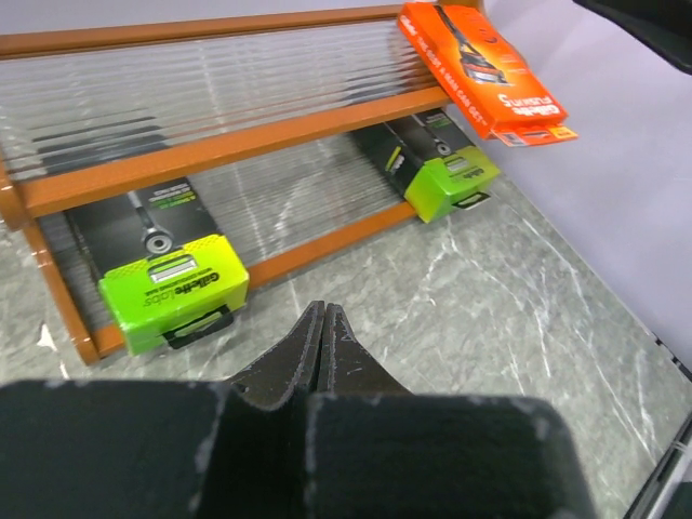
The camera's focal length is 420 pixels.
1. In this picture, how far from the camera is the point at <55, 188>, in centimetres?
23.7 cm.
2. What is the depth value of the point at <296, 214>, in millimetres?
479 mm.
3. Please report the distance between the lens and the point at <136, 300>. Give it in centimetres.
29.9 cm.
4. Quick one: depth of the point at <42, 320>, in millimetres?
345 mm.
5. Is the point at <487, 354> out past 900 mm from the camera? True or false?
False.
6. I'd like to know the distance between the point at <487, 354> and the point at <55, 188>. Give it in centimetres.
41.7 cm.
